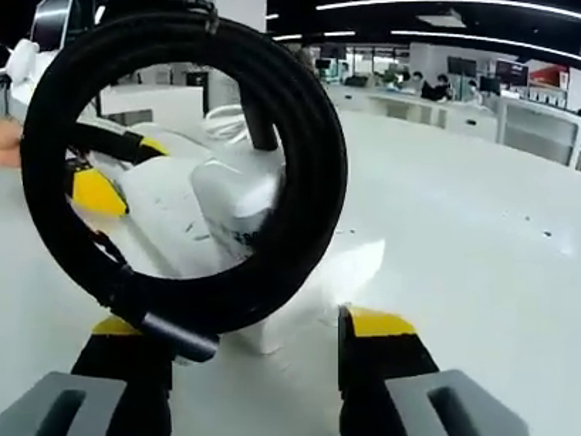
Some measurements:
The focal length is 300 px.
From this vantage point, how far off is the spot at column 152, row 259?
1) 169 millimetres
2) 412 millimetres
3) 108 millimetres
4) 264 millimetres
1

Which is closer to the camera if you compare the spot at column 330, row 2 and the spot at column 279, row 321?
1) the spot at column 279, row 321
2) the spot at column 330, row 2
1

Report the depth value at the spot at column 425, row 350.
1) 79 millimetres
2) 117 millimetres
1

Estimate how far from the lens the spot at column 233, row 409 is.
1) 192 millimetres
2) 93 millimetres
2

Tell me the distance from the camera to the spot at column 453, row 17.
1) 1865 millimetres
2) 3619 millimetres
2

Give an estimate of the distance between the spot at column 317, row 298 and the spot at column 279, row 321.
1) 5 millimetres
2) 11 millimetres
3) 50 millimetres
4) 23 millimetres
4

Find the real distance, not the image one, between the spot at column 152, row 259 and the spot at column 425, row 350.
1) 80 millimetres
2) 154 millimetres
2

